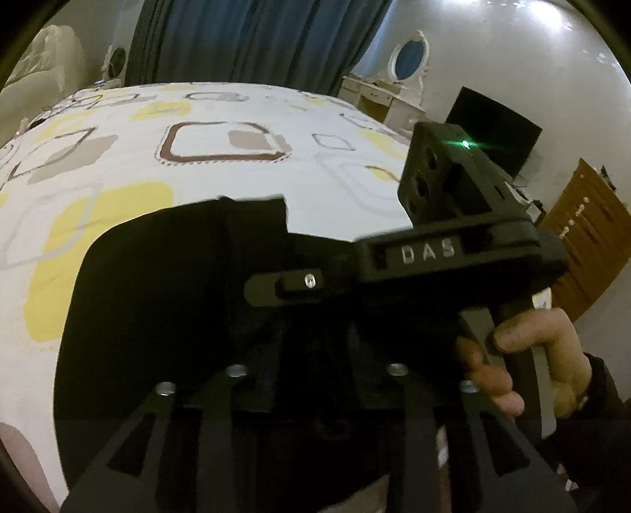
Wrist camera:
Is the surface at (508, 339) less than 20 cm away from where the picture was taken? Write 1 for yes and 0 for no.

1

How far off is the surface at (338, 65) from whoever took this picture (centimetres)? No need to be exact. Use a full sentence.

The distance from the camera to the surface at (338, 65) is 243 cm.

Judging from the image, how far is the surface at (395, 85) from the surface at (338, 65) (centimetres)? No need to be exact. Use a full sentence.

Between the surface at (395, 85) and the surface at (338, 65), the distance is 89 cm.

